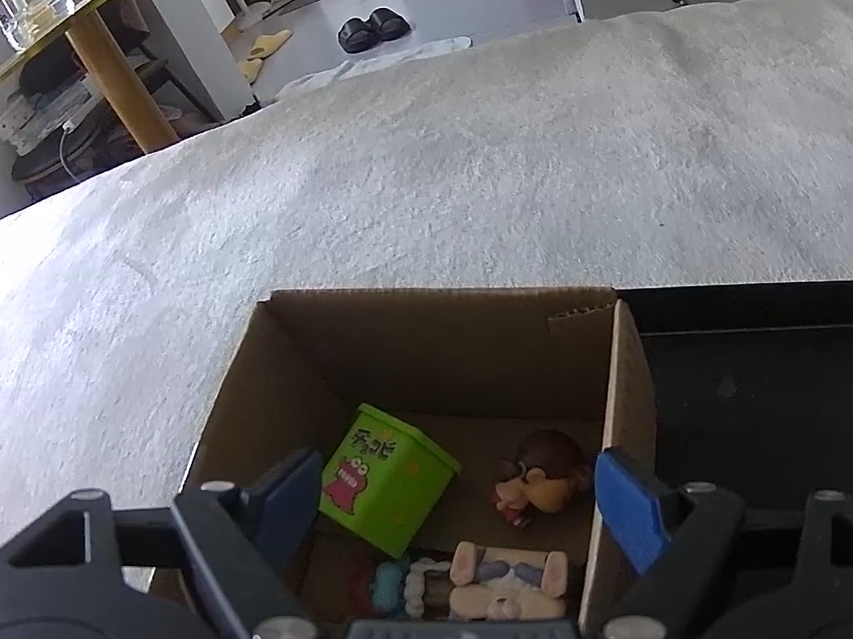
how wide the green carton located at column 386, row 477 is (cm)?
4.6 cm

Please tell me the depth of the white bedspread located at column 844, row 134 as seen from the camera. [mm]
351 mm

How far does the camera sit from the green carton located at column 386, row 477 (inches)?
8.9 in

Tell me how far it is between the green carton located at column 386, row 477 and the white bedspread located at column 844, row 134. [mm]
383 mm

